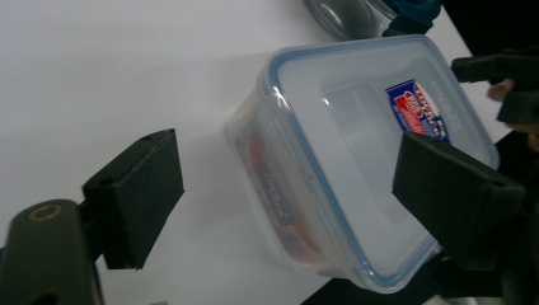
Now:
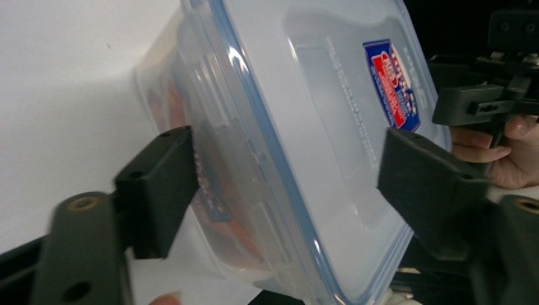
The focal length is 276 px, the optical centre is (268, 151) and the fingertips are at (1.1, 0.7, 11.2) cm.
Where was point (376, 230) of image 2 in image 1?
[402, 226]
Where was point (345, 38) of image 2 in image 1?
[369, 89]
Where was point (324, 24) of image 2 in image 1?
[351, 83]
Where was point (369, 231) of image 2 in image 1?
[394, 226]
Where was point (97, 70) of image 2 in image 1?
[201, 128]
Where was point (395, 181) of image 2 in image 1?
[414, 186]
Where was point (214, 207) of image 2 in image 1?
[283, 215]
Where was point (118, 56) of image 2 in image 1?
[216, 117]
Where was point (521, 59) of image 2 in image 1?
out of view
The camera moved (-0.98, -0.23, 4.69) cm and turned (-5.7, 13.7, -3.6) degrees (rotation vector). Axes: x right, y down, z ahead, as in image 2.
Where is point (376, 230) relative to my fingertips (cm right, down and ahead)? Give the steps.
Match in image 1: (402, 226)
Lens distortion: small
Corrected for the turn = (402, 226) rotated by (5.7, -13.7, 3.6) degrees = (322, 198)
Parallax in x = 322 - 376 = -54 px
Pixels from centre = 322 - 268 = 54 px
Depth = (focal length · move right - pixels from centre · move ahead) / parallax = (276 · (-0.98) - 54 · 4.69) / (-54) = (-270.48 - 253.26) / (-54) = -523.74 / (-54) = 9.7 cm
Right of the camera = (x - centre x) · depth / focal length = (376 - 268) · 9.7 / 276 = 3.8 cm
Down from the camera = (y - centre y) · depth / focal length = (230 - 151) · 9.7 / 276 = 2.8 cm
From the fingertips = (right, down, depth) - fingertips = (3.8, 2.8, 9.7) - (1.1, 0.7, 11.2) = (2.7, 2.1, -1.5) cm
Between the fingers? maybe
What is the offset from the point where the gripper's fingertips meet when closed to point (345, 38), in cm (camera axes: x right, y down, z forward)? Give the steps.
Match in image 1: (369, 89)
Lens distortion: small
Corrected for the turn = (369, 89) rotated by (5.7, -13.7, 3.6) degrees = (305, 68)
Parallax in x = 305 - 345 = -40 px
Pixels from centre = 305 - 268 = 37 px
Depth = (focal length · move right - pixels from centre · move ahead) / parallax = (276 · (-0.98) - 37 · 4.69) / (-40) = (-270.48 - 173.53) / (-40) = -444.01 / (-40) = 11.1 cm
Right of the camera = (x - centre x) · depth / focal length = (345 - 268) · 11.1 / 276 = 3.1 cm
Down from the camera = (y - centre y) · depth / focal length = (38 - 151) · 11.1 / 276 = -4.5 cm
From the fingertips = (right, down, depth) - fingertips = (3.1, -4.5, 11.1) - (1.1, 0.7, 11.2) = (2.0, -5.2, -0.1) cm
Between the fingers? no
